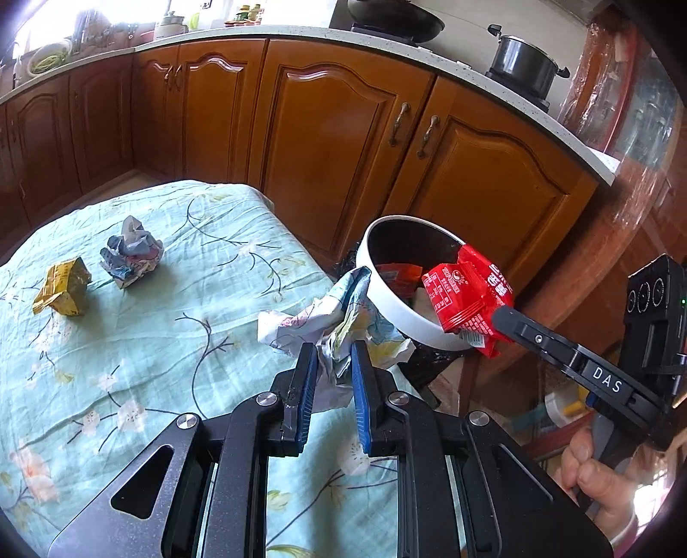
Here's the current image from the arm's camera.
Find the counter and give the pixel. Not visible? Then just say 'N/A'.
column 458, row 70
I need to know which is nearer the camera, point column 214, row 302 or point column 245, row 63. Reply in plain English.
Point column 214, row 302 sits closer.
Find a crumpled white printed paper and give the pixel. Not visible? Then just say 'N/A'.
column 318, row 322
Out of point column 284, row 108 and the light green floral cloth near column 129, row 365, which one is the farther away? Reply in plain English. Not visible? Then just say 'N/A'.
Point column 284, row 108 sits farther back.
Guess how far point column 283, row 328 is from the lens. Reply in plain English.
Around 4.7 inches.
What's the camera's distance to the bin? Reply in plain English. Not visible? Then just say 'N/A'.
That's 9.4 inches.
